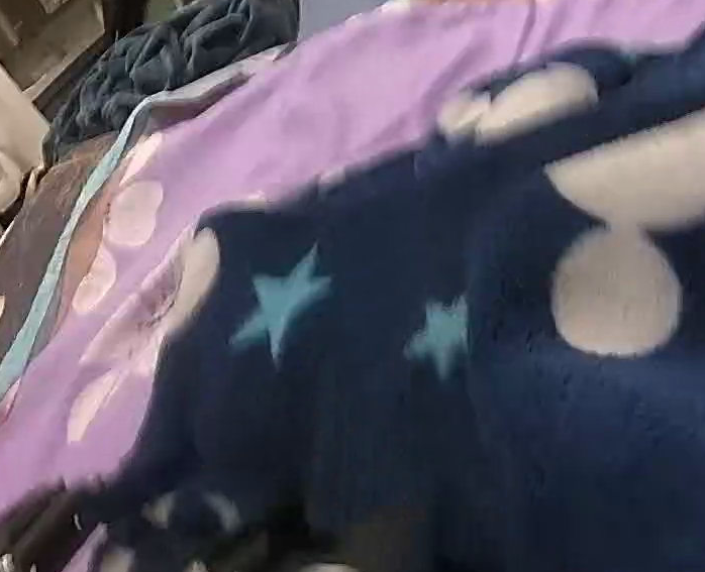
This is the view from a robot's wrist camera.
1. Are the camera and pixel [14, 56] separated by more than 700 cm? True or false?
false
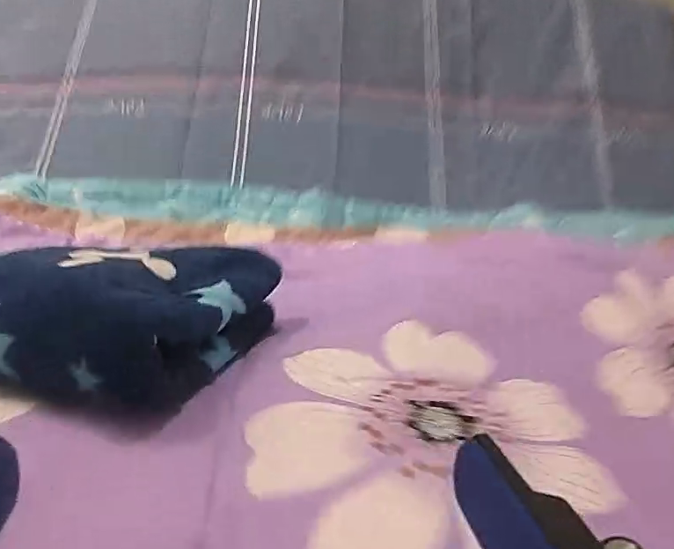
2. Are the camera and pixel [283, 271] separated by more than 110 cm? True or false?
false
